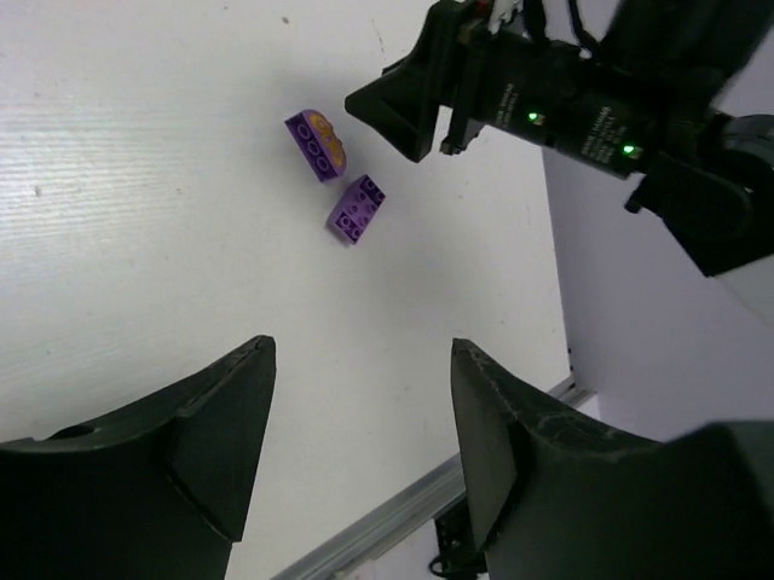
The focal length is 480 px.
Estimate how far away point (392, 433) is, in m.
0.506
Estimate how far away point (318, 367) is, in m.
0.446
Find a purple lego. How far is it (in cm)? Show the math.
Pixel: (310, 127)
Edge pixels: (301, 112), (339, 176)
Apparent span = √((339 − 301)² + (176 − 112)²) = 74 px
Actual span ≈ 6.1 cm
Depth = focal length × actual span ÷ apparent span = 480 × 6.1 ÷ 74 = 39.6 cm
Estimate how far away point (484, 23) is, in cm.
26.7
